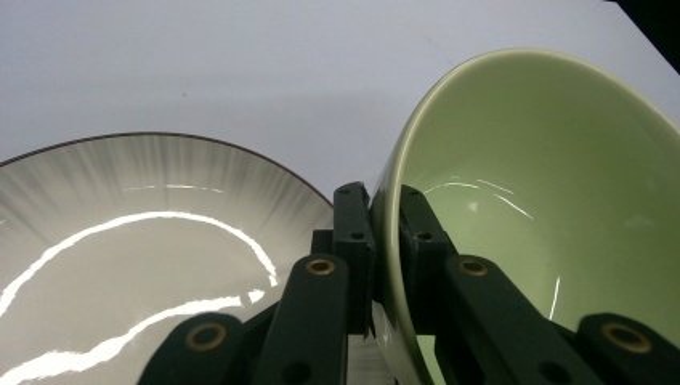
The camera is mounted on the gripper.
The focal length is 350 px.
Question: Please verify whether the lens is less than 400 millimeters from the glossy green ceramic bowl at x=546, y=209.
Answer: Yes

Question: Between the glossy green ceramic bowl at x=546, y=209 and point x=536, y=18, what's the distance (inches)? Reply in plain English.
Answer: Straight-line distance, the glossy green ceramic bowl at x=546, y=209 to point x=536, y=18: 14.0 inches.

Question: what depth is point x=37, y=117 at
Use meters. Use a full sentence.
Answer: From the viewpoint of this photo, point x=37, y=117 is 0.167 meters away.

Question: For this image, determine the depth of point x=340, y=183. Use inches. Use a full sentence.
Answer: Looking through the camera, point x=340, y=183 is about 8.3 inches away.

